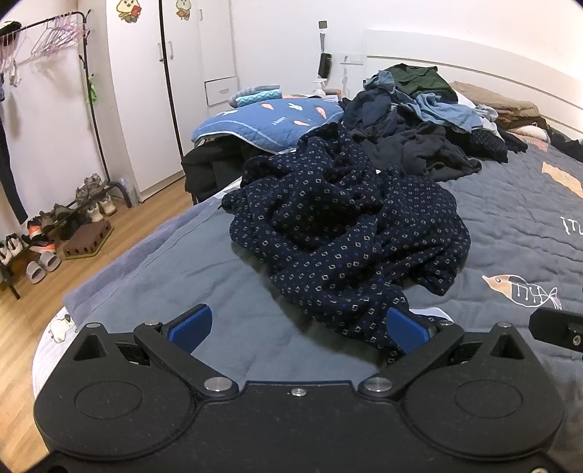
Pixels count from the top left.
Say the depth of the spot at pixel [357, 170]. Reply in plain English.
The spot at pixel [357, 170] sits about 33.9 centimeters away.
Say the depth of the spot at pixel [339, 227]. Reply in plain English.
The spot at pixel [339, 227] sits about 30.0 centimeters away.
Say the depth of the spot at pixel [269, 90]. Reply in plain English.
The spot at pixel [269, 90] sits about 100.3 centimeters away.
Say the depth of the spot at pixel [479, 224]. Reply in plain English.
The spot at pixel [479, 224] sits about 38.0 centimeters away.
Say the depth of the spot at pixel [470, 179]. Reply in plain English.
The spot at pixel [470, 179] sits about 51.9 centimeters away.
Say the depth of the spot at pixel [122, 38]. Reply in plain English.
The spot at pixel [122, 38] sits about 101.3 centimeters away.
